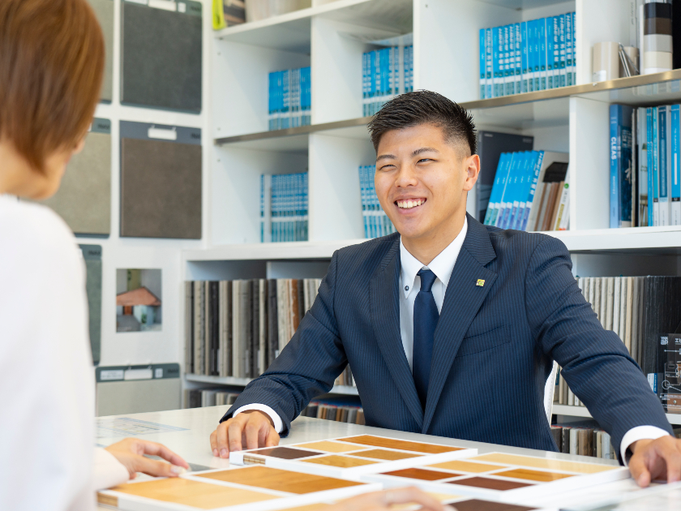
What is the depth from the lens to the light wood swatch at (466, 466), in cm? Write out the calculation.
Edges: (431, 464), (501, 469)
Physical size parallel to the image plane ~ 10.3 cm
Size in pixels = sqrt((501 - 431)**2 + (469 - 464)**2) = 70 px
Focal length ~ 790 px
Depth = focal length * physical size / size in pixels = 790 * 10.3 / 70 = 116.2 cm
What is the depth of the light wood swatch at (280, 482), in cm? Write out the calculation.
Edges: (197, 475), (364, 484)
Physical size parallel to the image plane ~ 22.7 cm
Size in pixels = sqrt((364 - 197)**2 + (484 - 475)**2) = 167 px
Depth = focal length * physical size / size in pixels = 790 * 22.7 / 167 = 107.4 cm
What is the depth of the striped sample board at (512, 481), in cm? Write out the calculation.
Edges: (366, 478), (627, 471)
Physical size parallel to the image plane ~ 36.1 cm
Size in pixels = sqrt((627 - 366)**2 + (478 - 471)**2) = 261 px
Depth = focal length * physical size / size in pixels = 790 * 36.1 / 261 = 109.3 cm
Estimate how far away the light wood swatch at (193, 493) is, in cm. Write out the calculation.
Edges: (111, 488), (274, 497)
Physical size parallel to the image plane ~ 20.8 cm
Size in pixels = sqrt((274 - 111)**2 + (497 - 488)**2) = 163 px
Depth = focal length * physical size / size in pixels = 790 * 20.8 / 163 = 100.8 cm
